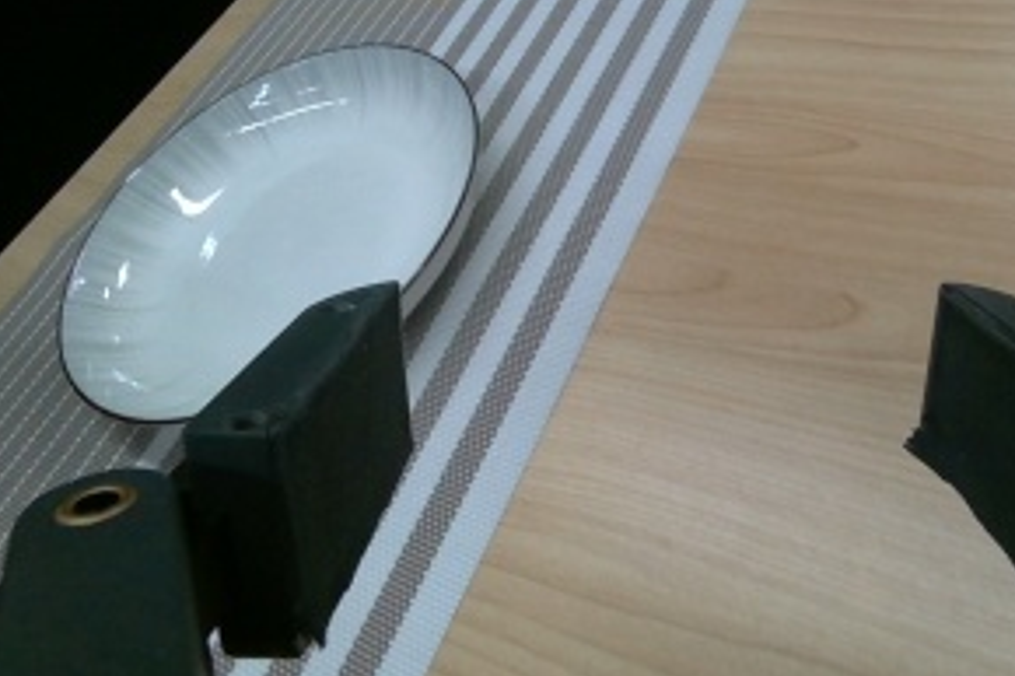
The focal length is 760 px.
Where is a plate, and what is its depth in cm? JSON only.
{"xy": [292, 204], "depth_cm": 33.4}
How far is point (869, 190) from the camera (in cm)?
24.6
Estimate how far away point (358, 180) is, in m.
0.331
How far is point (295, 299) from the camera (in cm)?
30.1
